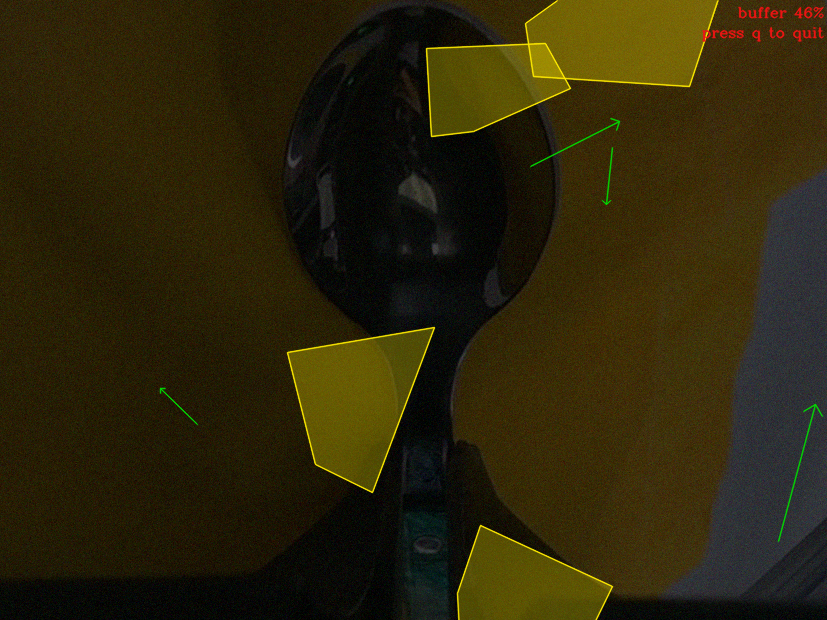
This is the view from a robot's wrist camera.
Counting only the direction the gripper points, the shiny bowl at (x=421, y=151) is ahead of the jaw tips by 1.1 cm.
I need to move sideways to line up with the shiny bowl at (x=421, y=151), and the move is 0.1 cm to the left.
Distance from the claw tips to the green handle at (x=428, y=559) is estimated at 2.4 cm.
